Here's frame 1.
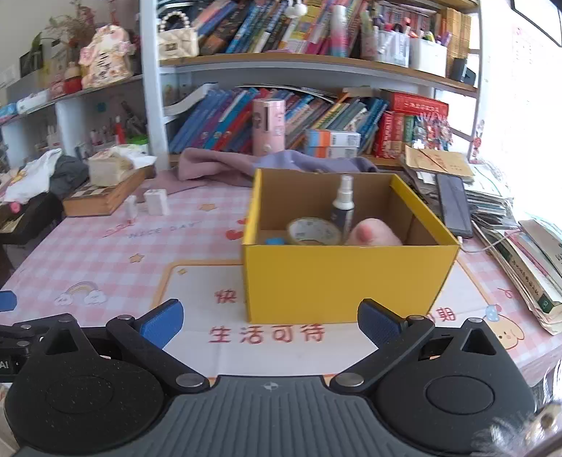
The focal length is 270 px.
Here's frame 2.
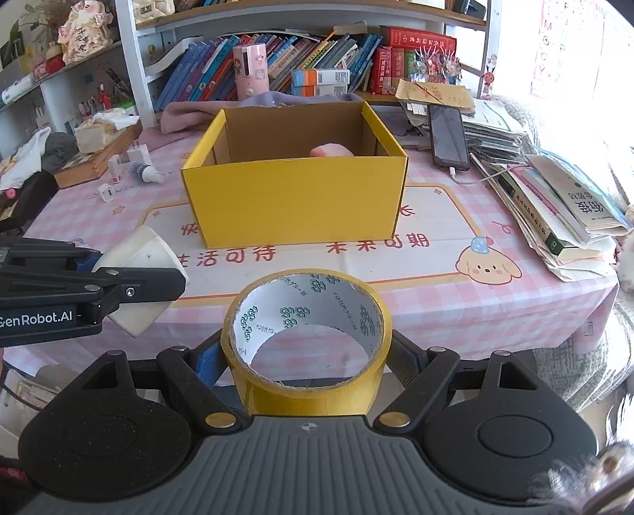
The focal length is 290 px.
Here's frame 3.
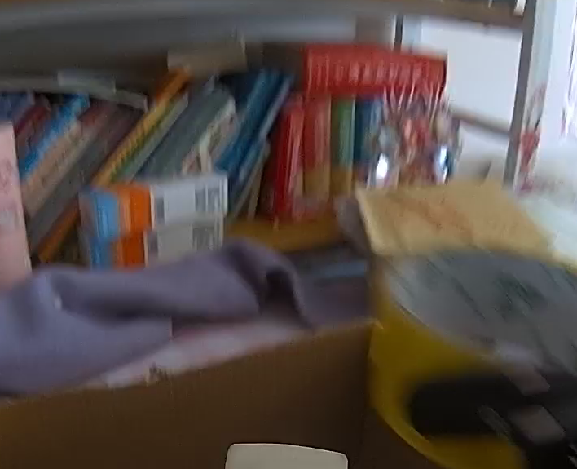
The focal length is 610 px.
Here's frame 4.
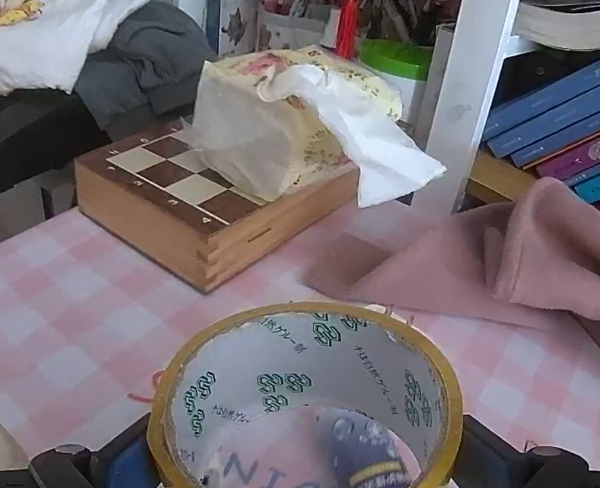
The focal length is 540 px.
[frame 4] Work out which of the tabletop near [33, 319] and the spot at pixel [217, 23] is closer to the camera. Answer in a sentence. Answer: Comparing the tabletop near [33, 319] and the spot at pixel [217, 23], the smaller distance from the camera belongs to the tabletop near [33, 319].
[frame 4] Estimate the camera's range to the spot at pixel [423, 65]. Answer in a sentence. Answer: The range from the camera to the spot at pixel [423, 65] is 21.2 inches.
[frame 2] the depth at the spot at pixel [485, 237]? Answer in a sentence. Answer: Looking through the camera, the spot at pixel [485, 237] is about 14.7 inches away.
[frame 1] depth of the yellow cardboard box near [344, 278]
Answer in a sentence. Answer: The yellow cardboard box near [344, 278] lies at roughly 10.8 inches from the camera.
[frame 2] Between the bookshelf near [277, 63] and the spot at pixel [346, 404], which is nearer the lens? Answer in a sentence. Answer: Of the bookshelf near [277, 63] and the spot at pixel [346, 404], the one nearer the lens is the spot at pixel [346, 404].
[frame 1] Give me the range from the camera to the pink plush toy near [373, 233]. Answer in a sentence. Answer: The camera is separated from the pink plush toy near [373, 233] by 14.0 inches.
